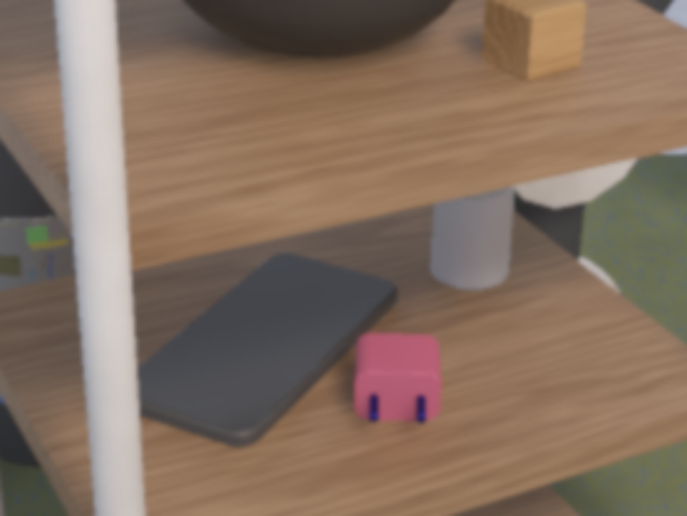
Give me the range from the camera to the phone at 261,348. A rough figure will do. Tell me briefly. The camera is separated from the phone at 261,348 by 677 mm.
Give me the range from the camera to pixel 358,112. A rough figure will do. Tell me briefly. The camera is separated from pixel 358,112 by 571 mm.
Give me the range from the camera to pixel 182,435. A rough figure will do. Tell me briefly. The camera is separated from pixel 182,435 by 635 mm.
Give me the range from the camera to pixel 214,370. A rough figure will do. Tell me briefly. The camera is separated from pixel 214,370 by 661 mm.
Give me the range from the camera to pixel 73,484. A rough figure will do. Tell me briefly. The camera is separated from pixel 73,484 by 605 mm.
Give me the range from the camera to pixel 460,60. A rough figure will do. Tell me briefly. The camera is separated from pixel 460,60 by 617 mm.
